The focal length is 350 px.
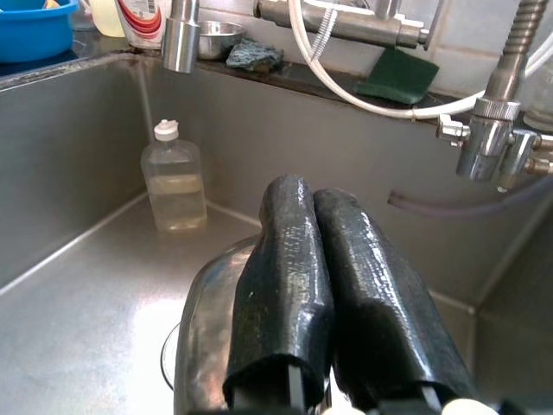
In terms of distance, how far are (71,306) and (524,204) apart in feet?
1.632

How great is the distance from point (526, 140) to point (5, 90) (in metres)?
0.459

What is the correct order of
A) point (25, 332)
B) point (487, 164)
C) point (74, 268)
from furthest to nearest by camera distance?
point (74, 268) → point (25, 332) → point (487, 164)

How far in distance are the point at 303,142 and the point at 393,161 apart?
0.348 ft

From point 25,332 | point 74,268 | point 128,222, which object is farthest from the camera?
point 128,222

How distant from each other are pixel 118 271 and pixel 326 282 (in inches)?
18.00

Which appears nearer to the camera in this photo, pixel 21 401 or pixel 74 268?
pixel 21 401

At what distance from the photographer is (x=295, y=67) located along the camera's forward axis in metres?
0.412

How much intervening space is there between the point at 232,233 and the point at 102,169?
20.2 cm

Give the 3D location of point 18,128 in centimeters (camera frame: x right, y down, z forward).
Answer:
(-28.0, -8.1, 37.7)

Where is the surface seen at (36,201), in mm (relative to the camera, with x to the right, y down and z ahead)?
(-289, -2, 418)

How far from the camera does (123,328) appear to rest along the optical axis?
0.393 m

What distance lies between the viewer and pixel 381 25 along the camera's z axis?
32.9 cm

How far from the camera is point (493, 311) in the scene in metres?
0.354

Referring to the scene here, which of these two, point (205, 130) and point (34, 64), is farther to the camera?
point (205, 130)

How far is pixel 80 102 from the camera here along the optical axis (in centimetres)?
42.9

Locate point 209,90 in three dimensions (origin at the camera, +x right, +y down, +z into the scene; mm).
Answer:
(-87, -144, 447)

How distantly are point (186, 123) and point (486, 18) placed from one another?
14.51 inches

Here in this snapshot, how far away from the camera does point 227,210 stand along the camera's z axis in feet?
1.794

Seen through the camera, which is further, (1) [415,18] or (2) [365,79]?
(2) [365,79]

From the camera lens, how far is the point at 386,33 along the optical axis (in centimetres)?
33.0

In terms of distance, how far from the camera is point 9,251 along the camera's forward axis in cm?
40.9

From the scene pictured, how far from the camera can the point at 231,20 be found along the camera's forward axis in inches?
17.47
